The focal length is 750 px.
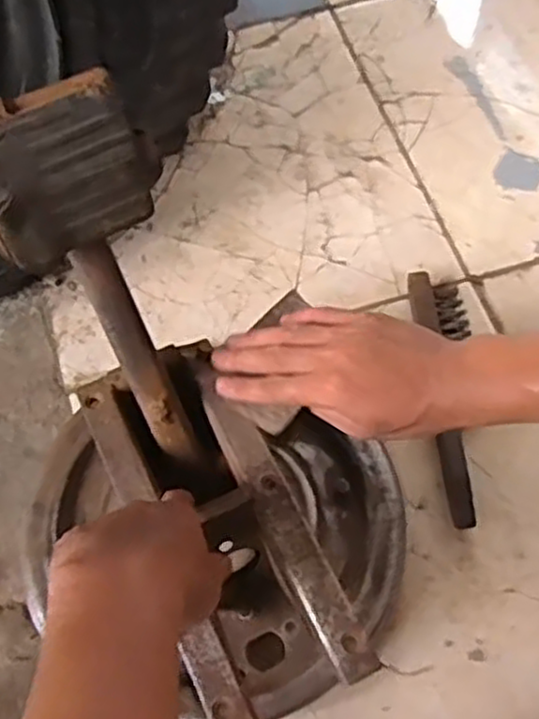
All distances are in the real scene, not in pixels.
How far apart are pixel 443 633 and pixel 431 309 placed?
0.934 ft

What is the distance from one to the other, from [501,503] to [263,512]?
0.263 meters

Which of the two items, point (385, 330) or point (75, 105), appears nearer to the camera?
point (75, 105)

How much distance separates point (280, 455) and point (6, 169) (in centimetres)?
34.5

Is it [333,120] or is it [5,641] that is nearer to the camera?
[5,641]

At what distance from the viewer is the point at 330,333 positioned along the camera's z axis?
1.593ft

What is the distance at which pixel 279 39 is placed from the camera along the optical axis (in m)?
0.904

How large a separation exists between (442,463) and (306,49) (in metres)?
0.533

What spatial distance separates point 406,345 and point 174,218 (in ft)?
1.291

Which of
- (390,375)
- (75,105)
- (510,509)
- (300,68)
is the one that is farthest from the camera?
(300,68)

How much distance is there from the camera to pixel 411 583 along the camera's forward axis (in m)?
0.614

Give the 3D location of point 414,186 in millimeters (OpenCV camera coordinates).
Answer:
(153, -182, 800)

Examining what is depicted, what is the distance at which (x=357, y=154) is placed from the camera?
2.696 feet

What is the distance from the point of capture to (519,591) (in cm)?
60.6

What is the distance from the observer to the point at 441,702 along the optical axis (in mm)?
572

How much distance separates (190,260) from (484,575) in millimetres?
403

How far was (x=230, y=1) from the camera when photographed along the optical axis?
524 millimetres

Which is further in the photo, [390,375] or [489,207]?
[489,207]

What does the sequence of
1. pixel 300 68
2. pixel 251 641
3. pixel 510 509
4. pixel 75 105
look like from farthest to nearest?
pixel 300 68 > pixel 510 509 > pixel 251 641 > pixel 75 105

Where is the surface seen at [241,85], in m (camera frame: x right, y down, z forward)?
(-0.032, -0.313, 0.868)

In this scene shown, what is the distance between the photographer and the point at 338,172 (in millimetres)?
809

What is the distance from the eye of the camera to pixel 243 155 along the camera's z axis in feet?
2.719

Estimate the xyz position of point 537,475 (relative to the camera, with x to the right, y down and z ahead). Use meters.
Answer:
(0.231, 0.100, 0.653)
